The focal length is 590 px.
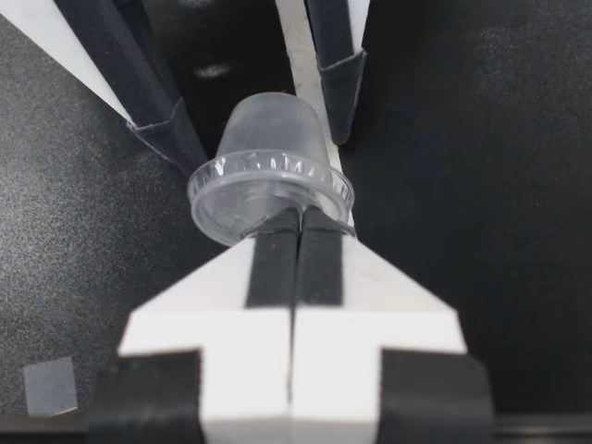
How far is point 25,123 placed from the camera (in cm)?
21.5

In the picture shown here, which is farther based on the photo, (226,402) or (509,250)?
(509,250)

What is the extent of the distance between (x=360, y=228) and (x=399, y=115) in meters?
0.04

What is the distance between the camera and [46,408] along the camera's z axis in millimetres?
196

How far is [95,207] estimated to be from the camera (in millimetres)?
203

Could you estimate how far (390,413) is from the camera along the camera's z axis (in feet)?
0.20

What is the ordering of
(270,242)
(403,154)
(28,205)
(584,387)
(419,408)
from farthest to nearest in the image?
(28,205) → (403,154) → (584,387) → (270,242) → (419,408)

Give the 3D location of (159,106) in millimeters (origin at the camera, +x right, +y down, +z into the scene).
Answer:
(-34, -32, 152)

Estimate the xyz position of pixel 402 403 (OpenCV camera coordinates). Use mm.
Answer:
(11, 18, 60)

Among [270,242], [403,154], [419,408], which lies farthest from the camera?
[403,154]

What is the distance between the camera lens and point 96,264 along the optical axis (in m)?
0.20

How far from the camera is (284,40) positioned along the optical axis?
0.648 feet

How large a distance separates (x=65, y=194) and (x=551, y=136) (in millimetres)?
160

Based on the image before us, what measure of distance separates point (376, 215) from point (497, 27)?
0.07 m

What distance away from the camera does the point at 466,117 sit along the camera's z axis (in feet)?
0.59

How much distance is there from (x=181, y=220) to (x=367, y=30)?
3.43 inches

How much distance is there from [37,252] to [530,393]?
0.17 metres

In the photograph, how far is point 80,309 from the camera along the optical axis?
19.8 centimetres

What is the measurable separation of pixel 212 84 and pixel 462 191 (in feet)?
0.30

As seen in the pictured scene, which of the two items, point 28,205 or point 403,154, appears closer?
point 403,154

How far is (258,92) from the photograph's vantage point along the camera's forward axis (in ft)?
0.65

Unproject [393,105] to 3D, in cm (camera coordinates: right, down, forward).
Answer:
(3.2, -3.9, 18.6)

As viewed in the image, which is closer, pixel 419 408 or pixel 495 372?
pixel 419 408
